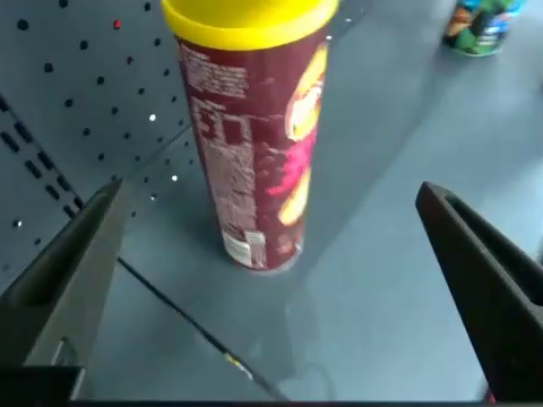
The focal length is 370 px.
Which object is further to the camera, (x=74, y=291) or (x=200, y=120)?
(x=200, y=120)

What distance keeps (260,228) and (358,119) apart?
0.213 m

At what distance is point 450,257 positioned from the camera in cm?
11.1

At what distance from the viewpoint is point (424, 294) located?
0.287 metres

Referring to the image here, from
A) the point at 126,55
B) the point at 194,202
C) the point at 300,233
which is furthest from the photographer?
the point at 194,202

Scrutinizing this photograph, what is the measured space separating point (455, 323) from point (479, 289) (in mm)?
203

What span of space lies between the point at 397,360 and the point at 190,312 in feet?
0.500

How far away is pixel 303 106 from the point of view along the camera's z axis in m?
0.182

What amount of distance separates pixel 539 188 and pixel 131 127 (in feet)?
1.145

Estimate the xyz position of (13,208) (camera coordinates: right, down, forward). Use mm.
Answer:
(-164, 3, 226)

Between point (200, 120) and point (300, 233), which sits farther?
point (300, 233)

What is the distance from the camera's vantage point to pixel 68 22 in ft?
0.675

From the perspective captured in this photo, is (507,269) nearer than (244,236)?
Yes

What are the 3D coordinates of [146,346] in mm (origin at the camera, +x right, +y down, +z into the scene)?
(-93, 106, 269)

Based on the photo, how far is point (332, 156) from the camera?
0.375 metres

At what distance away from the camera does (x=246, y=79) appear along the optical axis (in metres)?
0.158

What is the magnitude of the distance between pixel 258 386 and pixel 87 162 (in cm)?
19.6

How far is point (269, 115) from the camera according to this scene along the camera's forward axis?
175mm

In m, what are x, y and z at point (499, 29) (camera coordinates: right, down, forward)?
(0.248, -0.190, 0.427)

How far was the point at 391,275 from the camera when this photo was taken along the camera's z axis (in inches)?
11.72

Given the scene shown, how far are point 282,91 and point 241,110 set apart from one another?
20 millimetres

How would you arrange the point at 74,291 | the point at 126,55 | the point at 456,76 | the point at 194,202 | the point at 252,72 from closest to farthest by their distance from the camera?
the point at 74,291, the point at 252,72, the point at 126,55, the point at 194,202, the point at 456,76

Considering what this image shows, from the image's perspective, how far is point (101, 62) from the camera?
23.2 centimetres
